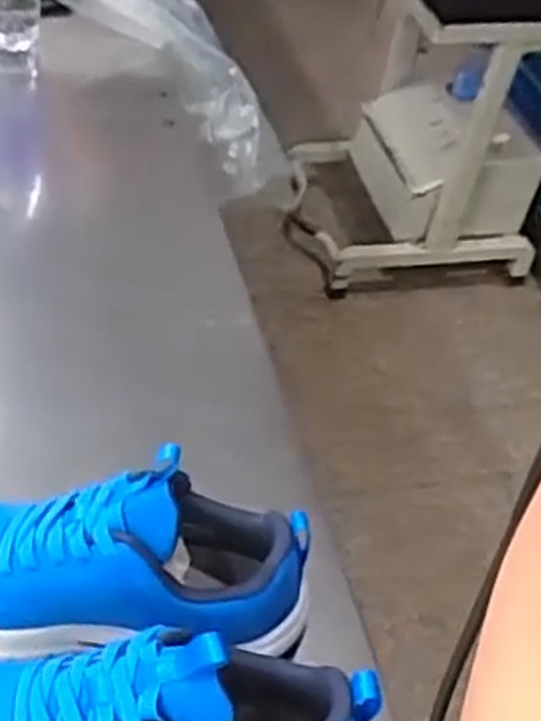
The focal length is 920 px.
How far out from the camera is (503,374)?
1.784 metres

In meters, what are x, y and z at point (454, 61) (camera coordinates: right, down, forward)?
(0.349, -0.576, 1.954)

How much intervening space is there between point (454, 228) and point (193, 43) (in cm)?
95.5

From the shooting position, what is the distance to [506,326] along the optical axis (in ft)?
6.209

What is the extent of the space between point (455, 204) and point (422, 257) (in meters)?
0.109

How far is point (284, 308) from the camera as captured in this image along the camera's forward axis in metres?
1.793

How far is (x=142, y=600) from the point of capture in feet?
1.370

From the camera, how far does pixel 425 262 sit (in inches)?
72.79

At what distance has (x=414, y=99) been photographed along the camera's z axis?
1909mm

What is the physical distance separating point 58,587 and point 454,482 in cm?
122.2

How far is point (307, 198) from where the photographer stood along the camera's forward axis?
2000 mm

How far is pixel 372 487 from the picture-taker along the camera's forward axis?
151.7 cm

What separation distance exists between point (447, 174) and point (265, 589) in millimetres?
1470

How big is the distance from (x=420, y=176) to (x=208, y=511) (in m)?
1.424

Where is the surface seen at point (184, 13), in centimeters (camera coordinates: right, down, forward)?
(-9.1, -34.6, 97.3)

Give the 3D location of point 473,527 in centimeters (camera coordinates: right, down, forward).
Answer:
(32.5, 27.5, 152.6)

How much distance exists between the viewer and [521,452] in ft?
5.311

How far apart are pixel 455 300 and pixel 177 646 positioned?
5.248 ft
